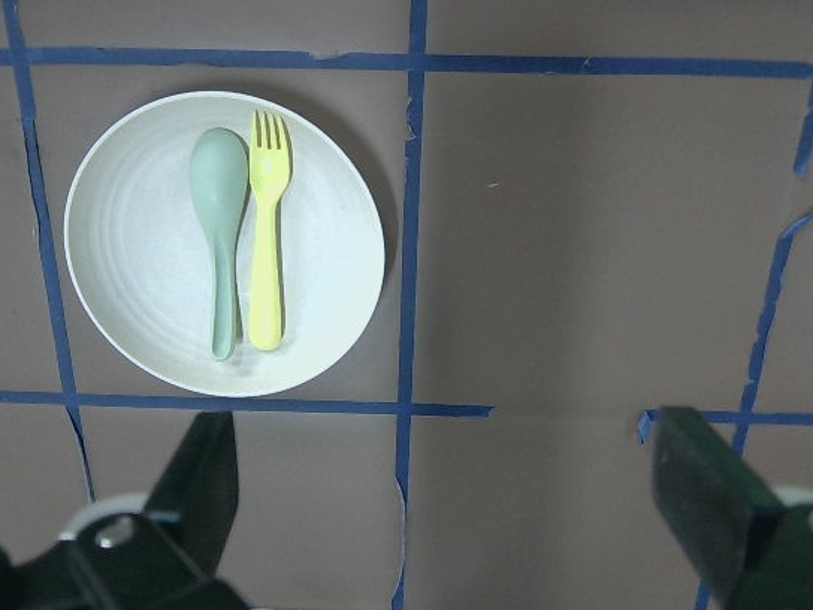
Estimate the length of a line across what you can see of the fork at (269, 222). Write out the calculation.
Physical size ~ 15.2 cm
Opposite edges: (268, 349), (270, 114)
Size in pixels = sqrt((270 - 268)**2 + (349 - 114)**2) = 235 px
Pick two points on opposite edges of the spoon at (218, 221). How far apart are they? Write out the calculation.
Physical size ~ 14.9 cm
Opposite edges: (218, 129), (218, 359)
Size in pixels = 359 - 129 = 230 px
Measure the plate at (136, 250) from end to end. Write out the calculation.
Physical size ~ 19.4 cm
Opposite edges: (65, 243), (381, 243)
Size in pixels = 381 - 65 = 316 px
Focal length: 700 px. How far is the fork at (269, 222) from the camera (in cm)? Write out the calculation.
Distance = focal length * physical size / size in pixels = 700 * 15.2 / 235 = 45.3 cm
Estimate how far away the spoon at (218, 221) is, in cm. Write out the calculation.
Distance = focal length * physical size / size in pixels = 700 * 14.9 / 230 = 45.3 cm
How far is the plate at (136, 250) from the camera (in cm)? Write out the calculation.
Distance = focal length * physical size / size in pixels = 700 * 19.4 / 316 = 43.0 cm
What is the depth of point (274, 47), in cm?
41.1
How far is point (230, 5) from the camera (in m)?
0.403
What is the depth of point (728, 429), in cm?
49.1
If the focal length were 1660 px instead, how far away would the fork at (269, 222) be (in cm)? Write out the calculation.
Distance = focal length * physical size / size in pixels = 1660 * 15.2 / 235 = 107.4 cm
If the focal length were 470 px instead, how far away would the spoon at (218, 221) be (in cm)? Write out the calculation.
Distance = focal length * physical size / size in pixels = 470 * 14.9 / 230 = 30.4 cm
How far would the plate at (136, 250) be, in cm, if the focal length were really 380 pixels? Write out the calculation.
Distance = focal length * physical size / size in pixels = 380 * 19.4 / 316 = 23.3 cm
